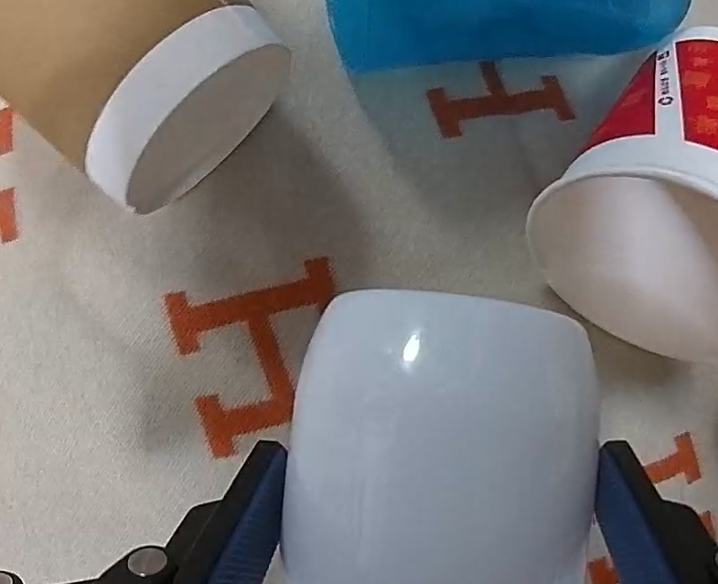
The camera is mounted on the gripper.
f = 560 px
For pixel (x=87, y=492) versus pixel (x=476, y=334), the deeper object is pixel (x=87, y=492).
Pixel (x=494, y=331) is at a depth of 9.8 centimetres.
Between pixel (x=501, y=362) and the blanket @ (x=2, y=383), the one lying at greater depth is the blanket @ (x=2, y=383).
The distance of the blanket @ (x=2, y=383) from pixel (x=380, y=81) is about 15.0 centimetres.
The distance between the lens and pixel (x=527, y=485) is 9.2 centimetres.
